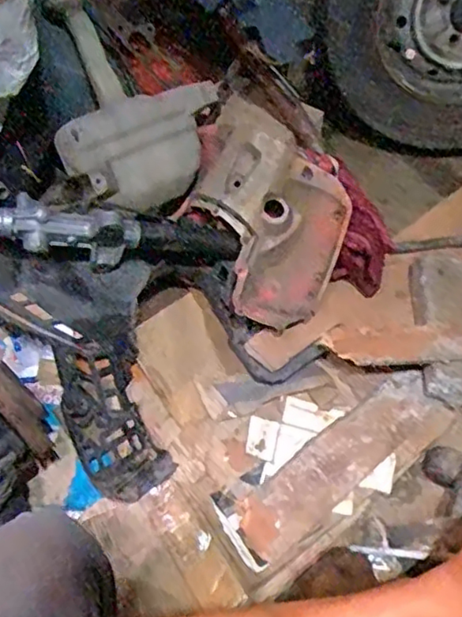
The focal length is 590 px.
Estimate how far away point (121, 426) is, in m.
0.905
